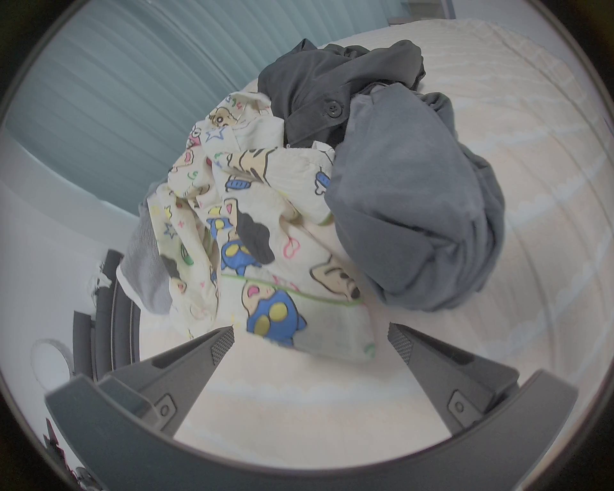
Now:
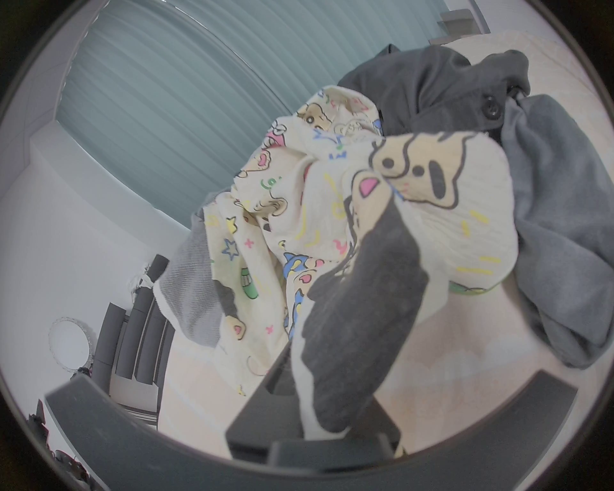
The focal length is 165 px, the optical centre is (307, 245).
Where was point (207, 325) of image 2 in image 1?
[162, 295]
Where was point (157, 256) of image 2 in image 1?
[110, 251]
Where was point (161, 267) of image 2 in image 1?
[117, 261]
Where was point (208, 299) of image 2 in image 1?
[160, 273]
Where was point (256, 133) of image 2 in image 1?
[202, 112]
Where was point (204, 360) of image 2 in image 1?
[165, 326]
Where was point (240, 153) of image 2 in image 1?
[186, 133]
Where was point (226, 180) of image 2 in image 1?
[174, 161]
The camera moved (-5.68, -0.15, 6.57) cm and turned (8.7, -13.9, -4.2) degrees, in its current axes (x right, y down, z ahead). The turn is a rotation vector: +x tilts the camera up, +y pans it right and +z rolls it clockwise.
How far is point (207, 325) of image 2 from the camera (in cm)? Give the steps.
Match in image 1: (162, 295)
Lens distortion: too large to triangulate
Depth ≈ 17.2 cm
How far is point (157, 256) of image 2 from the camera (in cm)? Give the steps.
Match in image 1: (110, 251)
Lens distortion: too large to triangulate
Depth ≈ 133.8 cm
